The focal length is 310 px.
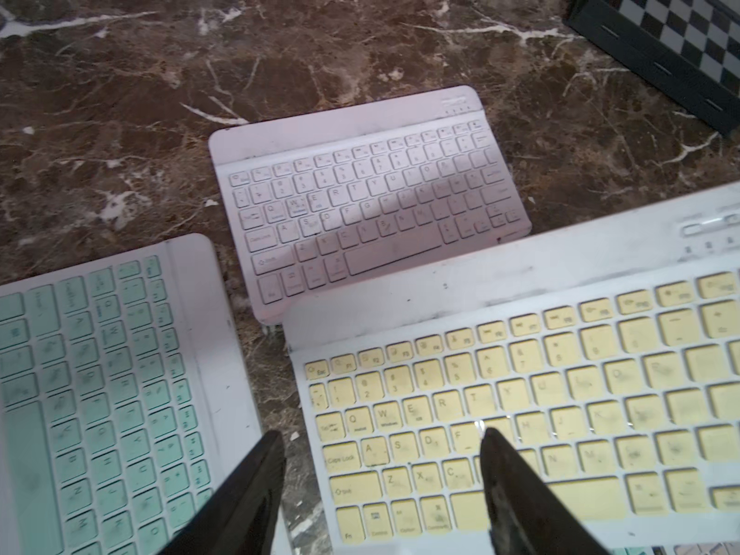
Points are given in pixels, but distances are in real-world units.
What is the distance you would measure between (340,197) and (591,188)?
264mm

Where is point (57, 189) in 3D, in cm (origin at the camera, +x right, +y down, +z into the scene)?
(-22.6, -6.0, 23.1)

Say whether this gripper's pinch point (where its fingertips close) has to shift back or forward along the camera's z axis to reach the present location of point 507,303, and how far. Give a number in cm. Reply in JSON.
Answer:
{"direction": "forward", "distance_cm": 6.2}

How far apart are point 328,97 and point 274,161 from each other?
0.268 ft

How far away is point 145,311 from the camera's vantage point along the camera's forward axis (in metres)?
0.218

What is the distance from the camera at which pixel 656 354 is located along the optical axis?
14.2 cm

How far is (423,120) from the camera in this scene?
29.1cm

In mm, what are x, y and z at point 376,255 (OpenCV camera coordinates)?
(5, -17, 256)

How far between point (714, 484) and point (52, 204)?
0.416 metres

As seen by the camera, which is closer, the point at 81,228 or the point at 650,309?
the point at 650,309

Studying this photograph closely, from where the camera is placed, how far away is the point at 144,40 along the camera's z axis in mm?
266

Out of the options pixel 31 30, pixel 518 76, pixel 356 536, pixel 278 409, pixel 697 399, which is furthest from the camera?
pixel 518 76

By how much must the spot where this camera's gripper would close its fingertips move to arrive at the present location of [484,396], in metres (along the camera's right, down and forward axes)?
(0.058, 0.010, 0.068)

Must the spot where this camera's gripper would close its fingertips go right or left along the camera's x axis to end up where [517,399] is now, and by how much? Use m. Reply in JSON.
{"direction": "right", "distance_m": 0.073}

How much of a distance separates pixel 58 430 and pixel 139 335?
0.211 feet

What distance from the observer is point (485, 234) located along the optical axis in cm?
27.7

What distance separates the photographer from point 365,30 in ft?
1.013

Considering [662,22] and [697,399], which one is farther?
[662,22]

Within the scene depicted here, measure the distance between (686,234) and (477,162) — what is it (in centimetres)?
17.8

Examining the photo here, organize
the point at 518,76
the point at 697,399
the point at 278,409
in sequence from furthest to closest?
the point at 518,76, the point at 278,409, the point at 697,399

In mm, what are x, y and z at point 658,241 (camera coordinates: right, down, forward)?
(134, -16, 139)

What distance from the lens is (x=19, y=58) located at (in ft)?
0.805

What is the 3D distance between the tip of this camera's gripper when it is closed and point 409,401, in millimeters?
82

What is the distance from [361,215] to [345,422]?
150 mm

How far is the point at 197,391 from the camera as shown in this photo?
215 millimetres

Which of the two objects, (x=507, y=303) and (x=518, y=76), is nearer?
(x=507, y=303)

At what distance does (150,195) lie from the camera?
0.241 metres
